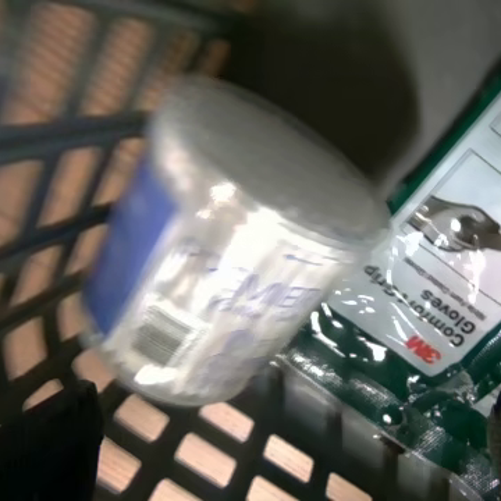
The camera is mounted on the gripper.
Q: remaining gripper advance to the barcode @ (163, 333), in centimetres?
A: about 4 cm
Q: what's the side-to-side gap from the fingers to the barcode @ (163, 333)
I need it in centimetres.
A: left 4 cm
